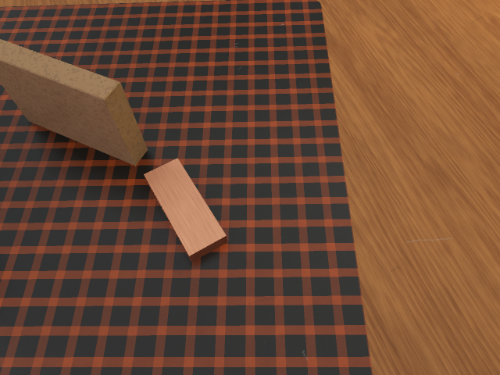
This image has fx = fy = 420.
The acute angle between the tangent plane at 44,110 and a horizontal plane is 90 degrees.
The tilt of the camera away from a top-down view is 32 degrees.
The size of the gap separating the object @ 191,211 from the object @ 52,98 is 18 millimeters.
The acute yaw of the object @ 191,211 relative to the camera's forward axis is 28 degrees.
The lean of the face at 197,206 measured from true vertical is 90 degrees.
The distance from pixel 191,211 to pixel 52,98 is 122 millimeters.
